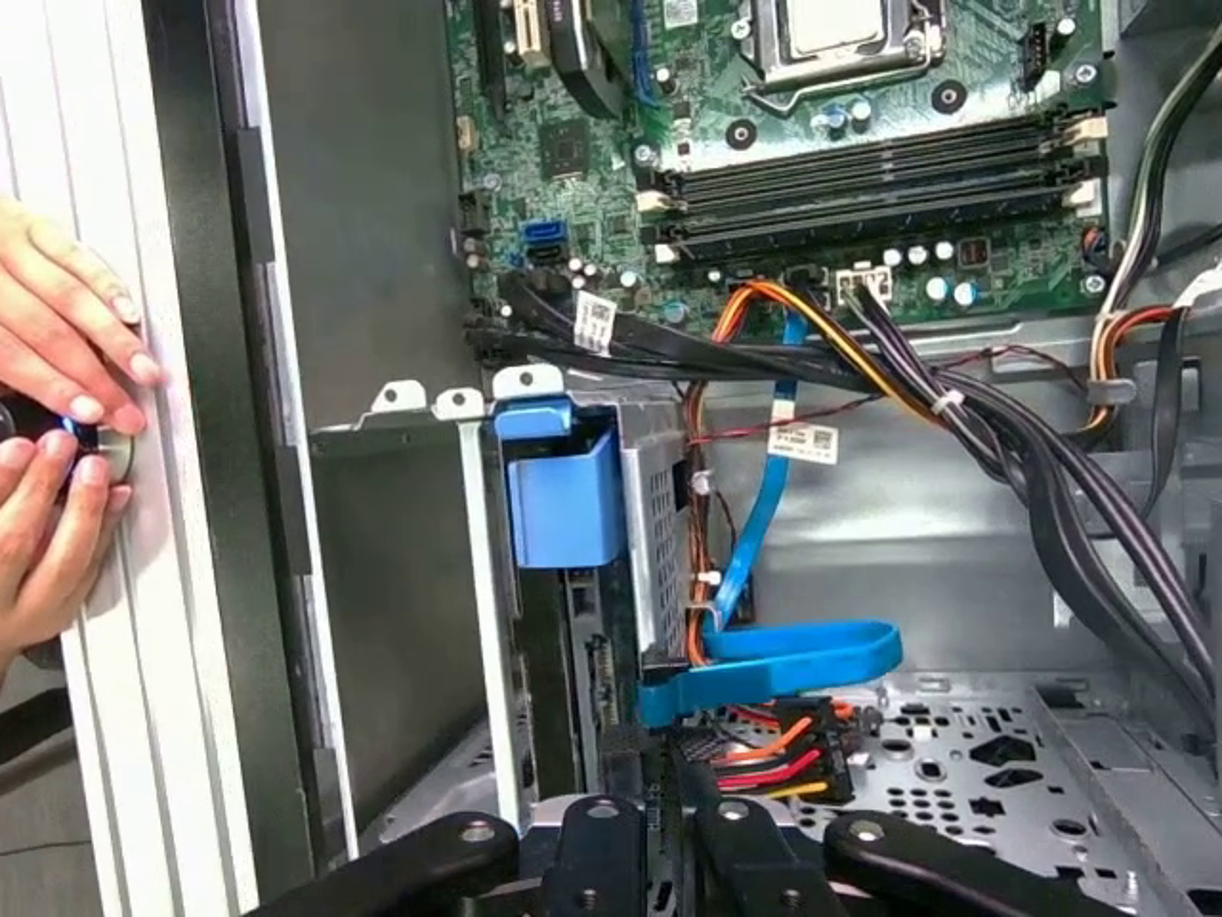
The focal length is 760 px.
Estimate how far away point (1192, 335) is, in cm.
20.3
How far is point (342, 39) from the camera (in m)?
0.243
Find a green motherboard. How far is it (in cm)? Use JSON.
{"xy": [690, 195], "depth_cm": 29.4}
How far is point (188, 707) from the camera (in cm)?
41.8
